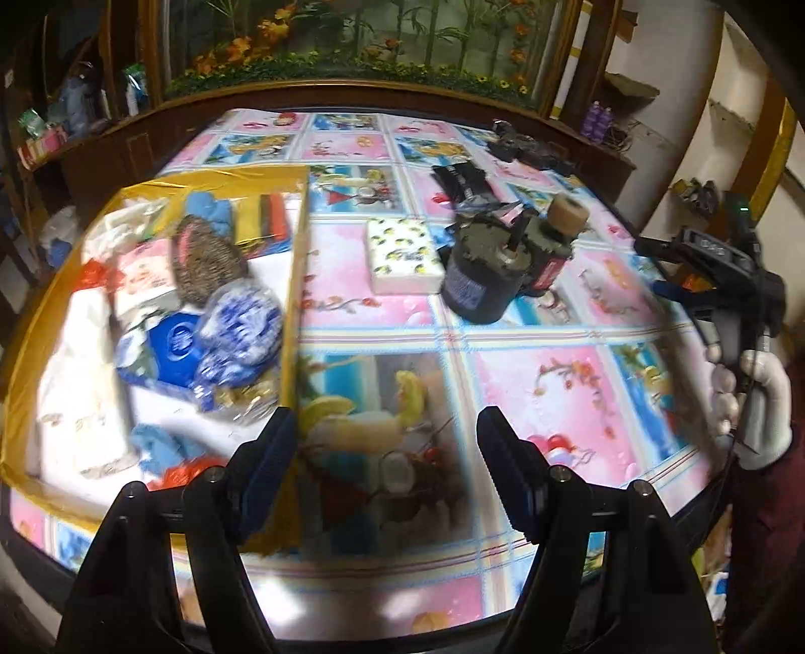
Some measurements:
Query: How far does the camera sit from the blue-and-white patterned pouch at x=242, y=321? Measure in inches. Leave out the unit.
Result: 6.2
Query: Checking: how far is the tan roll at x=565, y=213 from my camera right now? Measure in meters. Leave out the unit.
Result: 0.197
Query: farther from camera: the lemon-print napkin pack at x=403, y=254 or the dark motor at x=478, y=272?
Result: lemon-print napkin pack
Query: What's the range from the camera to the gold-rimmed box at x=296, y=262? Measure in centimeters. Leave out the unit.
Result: 20.2
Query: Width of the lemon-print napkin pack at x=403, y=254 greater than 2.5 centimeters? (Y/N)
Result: Y
